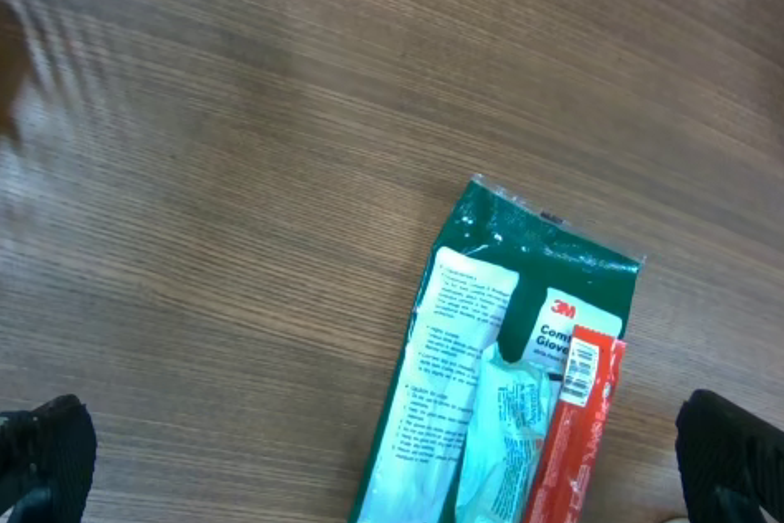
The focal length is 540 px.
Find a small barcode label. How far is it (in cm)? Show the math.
Pixel: (583, 363)
Opposite edges: (574, 403), (587, 343)
Size in pixels = √((587 - 574)² + (403 - 343)²) = 61 px
Actual size ≈ 3.1 cm
Depth = focal length · actual size / size in pixels = 540 · 3.1 / 61 = 27.4 cm
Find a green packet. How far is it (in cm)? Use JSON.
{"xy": [523, 280], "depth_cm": 31.3}
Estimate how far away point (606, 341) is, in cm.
28.6
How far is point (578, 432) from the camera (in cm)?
27.4
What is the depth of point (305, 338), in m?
0.290
